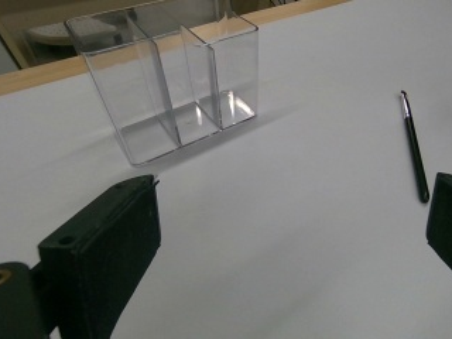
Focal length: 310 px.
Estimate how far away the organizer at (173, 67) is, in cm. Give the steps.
Actual size ≈ 12.5 cm
Edges: (100, 94), (256, 28)
Size in pixels = √((256 − 100)² + (94 − 28)²) = 169 px
Distance from the camera = focal length × actual size ÷ size in pixels = 310 × 12.5 ÷ 169 = 22.9 cm
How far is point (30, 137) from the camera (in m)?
0.28
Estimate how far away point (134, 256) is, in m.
0.08
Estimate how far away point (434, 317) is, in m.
0.18
